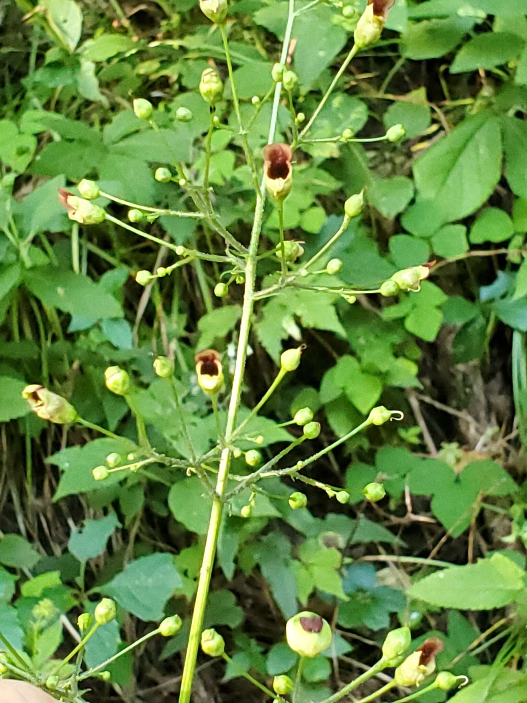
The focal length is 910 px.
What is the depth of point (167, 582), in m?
0.21
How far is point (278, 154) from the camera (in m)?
0.13
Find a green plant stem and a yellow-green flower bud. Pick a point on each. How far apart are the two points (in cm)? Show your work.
Green plant stem: at (233, 408), depth ≈ 14.5 cm
Yellow-green flower bud: at (49, 405), depth ≈ 14.0 cm
Offset in the image plane ≈ 2.8 cm
Depth offset = 14.5 − 14.0 = 0.5 cm
Straight-line distance = √(offset in the image plane² + depth offset²) = √(2.8² + 0.5²) = 2.8 cm
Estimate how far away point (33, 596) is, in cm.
21.1
